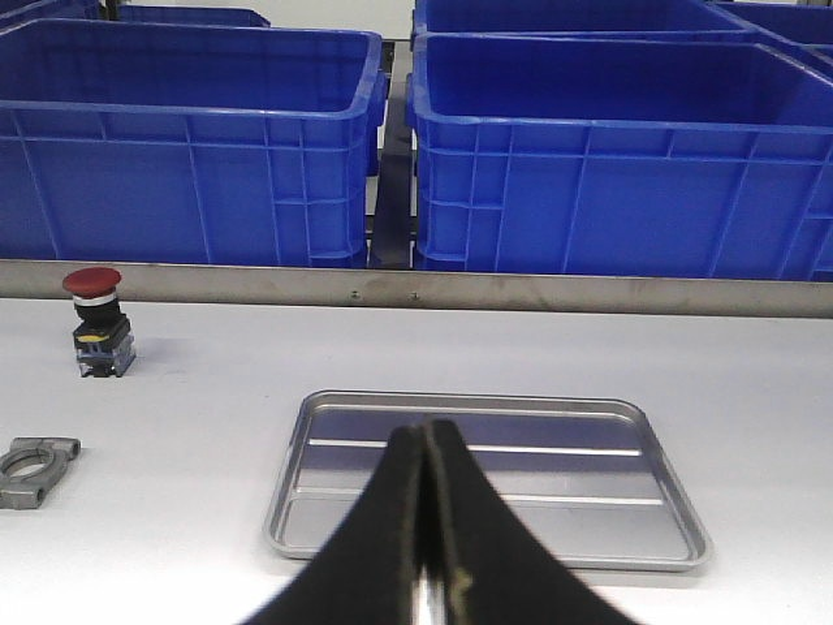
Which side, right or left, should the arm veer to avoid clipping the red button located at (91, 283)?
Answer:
right
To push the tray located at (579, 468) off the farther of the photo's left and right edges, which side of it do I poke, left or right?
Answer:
right
